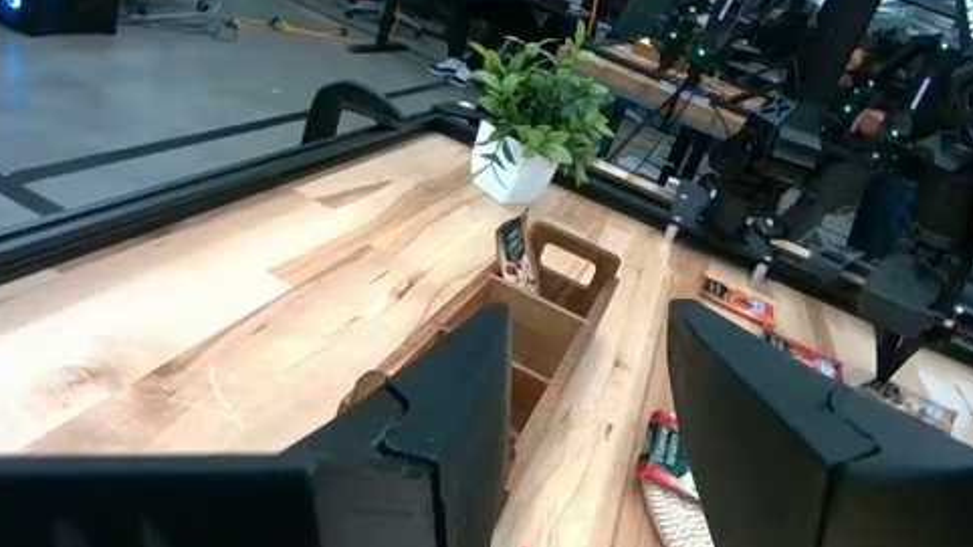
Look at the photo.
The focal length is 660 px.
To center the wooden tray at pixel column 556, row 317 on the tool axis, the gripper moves 0.1in to the right and 5.3in down.
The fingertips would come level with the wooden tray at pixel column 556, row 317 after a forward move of 10.2in.
